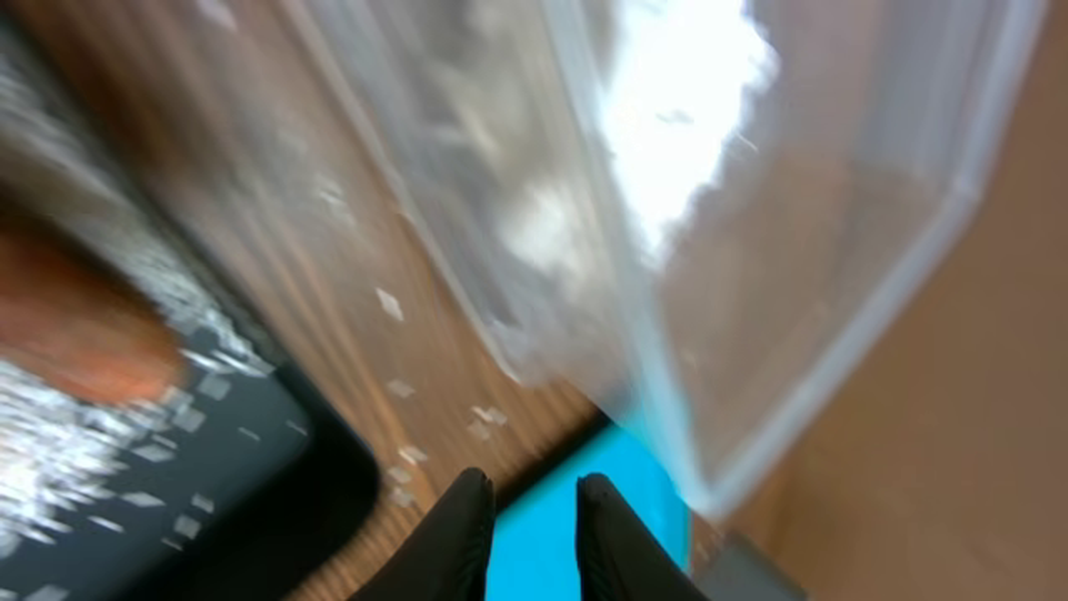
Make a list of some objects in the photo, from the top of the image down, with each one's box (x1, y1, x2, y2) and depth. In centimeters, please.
1. clear plastic container: [289, 0, 1045, 518], 26.3 cm
2. black tray: [0, 20, 380, 601], 18.8 cm
3. brown potato: [0, 214, 184, 404], 10.9 cm
4. bright blue object: [486, 426, 689, 601], 32.4 cm

